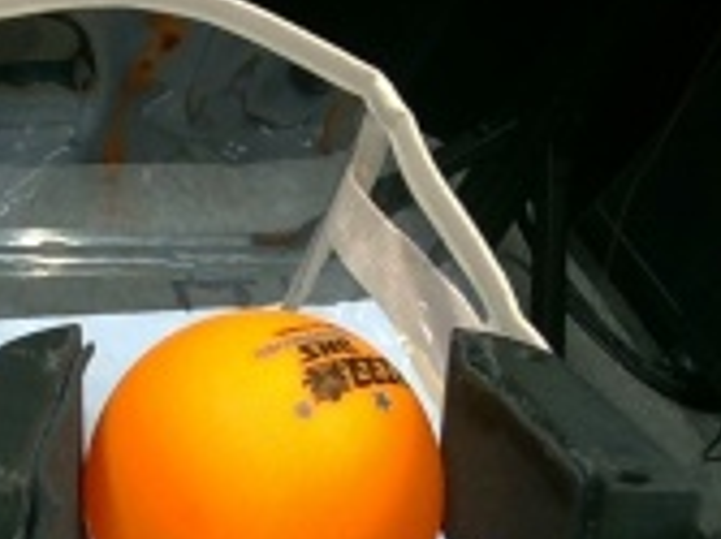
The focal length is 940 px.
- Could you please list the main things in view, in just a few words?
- Orange ball, dark gripper jaws, clear container with pale rim.
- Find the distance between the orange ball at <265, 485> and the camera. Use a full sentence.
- From where the picture was taken, the orange ball at <265, 485> is about 76 millimetres away.
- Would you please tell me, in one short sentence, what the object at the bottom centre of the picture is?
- It is an orange ball with dark printed markings on it.
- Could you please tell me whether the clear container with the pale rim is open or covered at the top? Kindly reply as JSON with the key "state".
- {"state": "open"}
